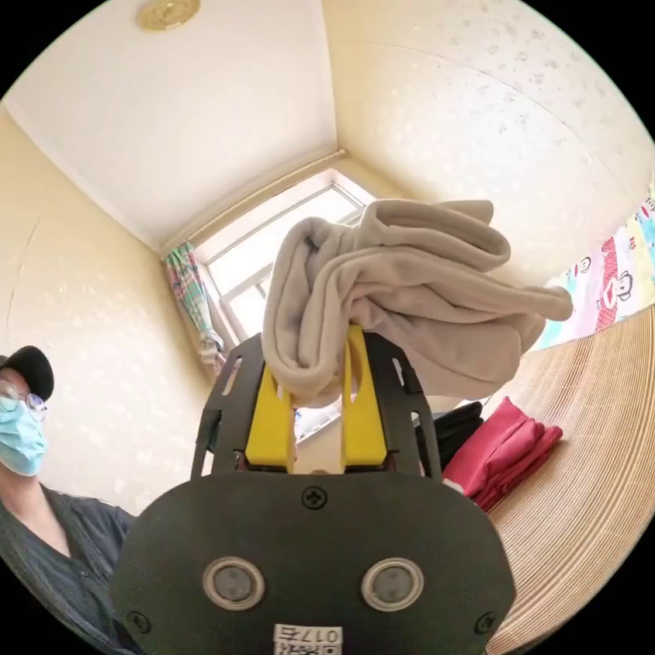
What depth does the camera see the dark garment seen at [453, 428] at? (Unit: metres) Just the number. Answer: 0.69
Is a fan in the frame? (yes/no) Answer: no
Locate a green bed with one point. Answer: not in the image
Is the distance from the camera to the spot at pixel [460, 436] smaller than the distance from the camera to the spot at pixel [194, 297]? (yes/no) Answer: yes
